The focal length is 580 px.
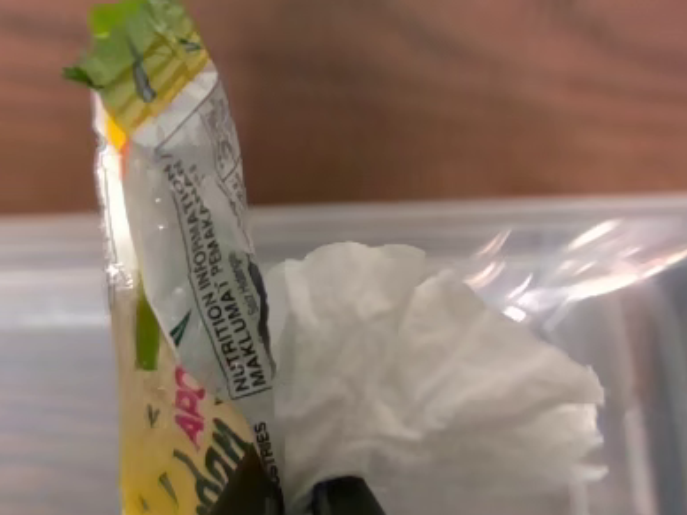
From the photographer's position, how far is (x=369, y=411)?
8.1 centimetres

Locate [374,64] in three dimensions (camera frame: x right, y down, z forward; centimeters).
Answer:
(1.2, -8.1, 24.3)

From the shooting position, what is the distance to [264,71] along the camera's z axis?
24.0cm

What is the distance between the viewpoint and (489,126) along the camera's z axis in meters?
0.241

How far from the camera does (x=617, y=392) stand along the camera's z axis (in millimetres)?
217

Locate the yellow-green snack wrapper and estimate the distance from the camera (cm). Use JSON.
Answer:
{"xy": [183, 301], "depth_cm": 8.2}

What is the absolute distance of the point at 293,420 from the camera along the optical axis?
0.081 metres

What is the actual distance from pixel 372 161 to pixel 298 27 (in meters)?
0.068

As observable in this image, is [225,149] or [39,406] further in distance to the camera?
[39,406]

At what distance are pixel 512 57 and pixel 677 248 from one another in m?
0.100

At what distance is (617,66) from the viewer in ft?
0.820

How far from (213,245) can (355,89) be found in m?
0.174

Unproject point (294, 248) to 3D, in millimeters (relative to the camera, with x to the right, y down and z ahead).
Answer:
(-19, -3, 221)

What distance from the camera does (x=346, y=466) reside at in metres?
0.080

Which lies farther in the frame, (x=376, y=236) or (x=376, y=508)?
(x=376, y=236)

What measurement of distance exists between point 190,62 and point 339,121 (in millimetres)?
153

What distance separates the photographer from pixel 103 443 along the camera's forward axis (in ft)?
0.655

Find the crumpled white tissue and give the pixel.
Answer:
(429, 372)

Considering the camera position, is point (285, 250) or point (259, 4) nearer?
point (285, 250)
